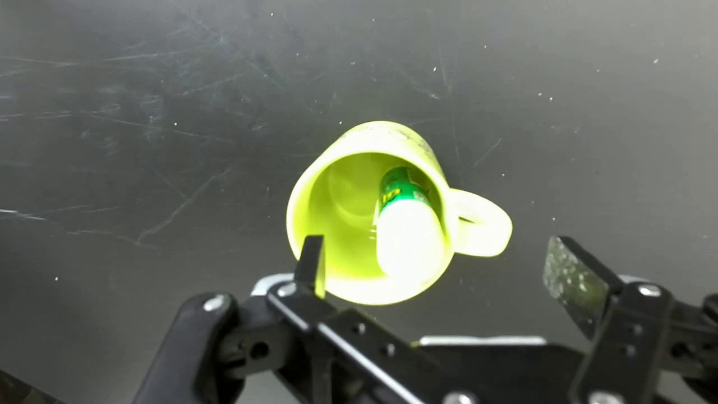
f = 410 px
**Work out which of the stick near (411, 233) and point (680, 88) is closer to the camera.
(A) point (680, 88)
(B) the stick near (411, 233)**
B

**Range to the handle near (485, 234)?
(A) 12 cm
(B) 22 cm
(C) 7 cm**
B

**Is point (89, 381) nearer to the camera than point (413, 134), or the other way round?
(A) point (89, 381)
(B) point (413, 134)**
B

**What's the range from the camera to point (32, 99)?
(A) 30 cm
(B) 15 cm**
A

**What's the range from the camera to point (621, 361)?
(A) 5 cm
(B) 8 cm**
B

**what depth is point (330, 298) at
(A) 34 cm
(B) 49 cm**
A

